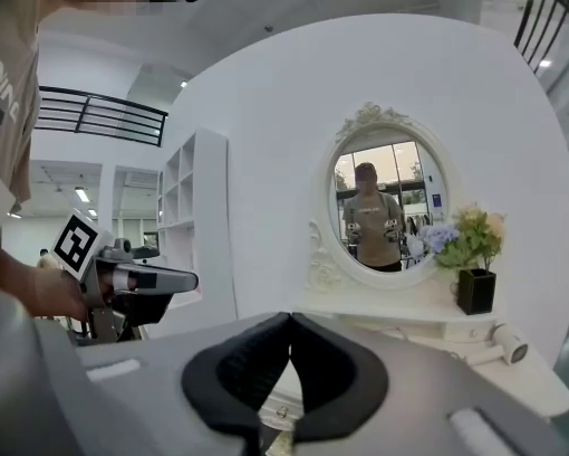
1. Estimate the distance between the camera and the surface at (272, 239).
around 0.918 meters
2. Estimate the distance between the camera and the surface at (222, 300).
around 1.091 meters
3. Estimate the distance between the camera and the surface at (302, 124).
around 0.779 meters
4. Estimate the distance between the camera and the surface at (196, 198).
around 1.014 meters
